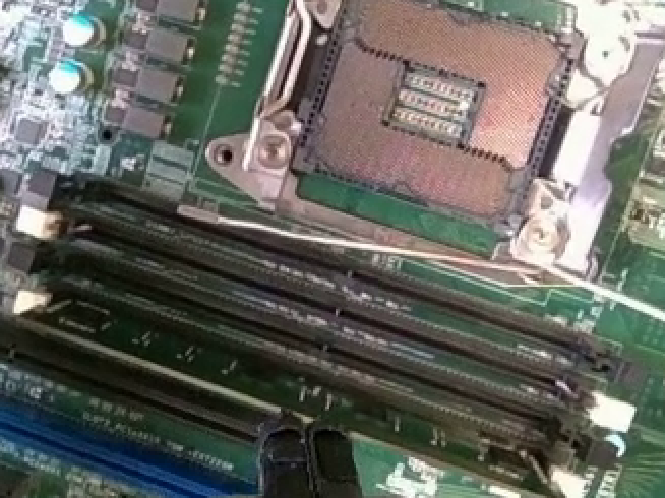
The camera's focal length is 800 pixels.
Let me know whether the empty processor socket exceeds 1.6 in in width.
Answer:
Yes
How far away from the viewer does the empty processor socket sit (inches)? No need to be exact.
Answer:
Looks like 8 in.
